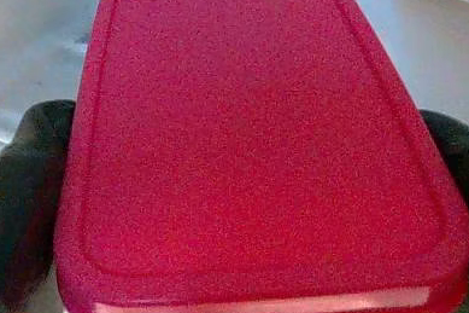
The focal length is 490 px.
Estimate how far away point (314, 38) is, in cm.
9.3
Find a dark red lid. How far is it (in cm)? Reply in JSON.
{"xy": [259, 140], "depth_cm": 7.6}
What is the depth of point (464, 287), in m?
0.063
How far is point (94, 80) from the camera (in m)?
0.086
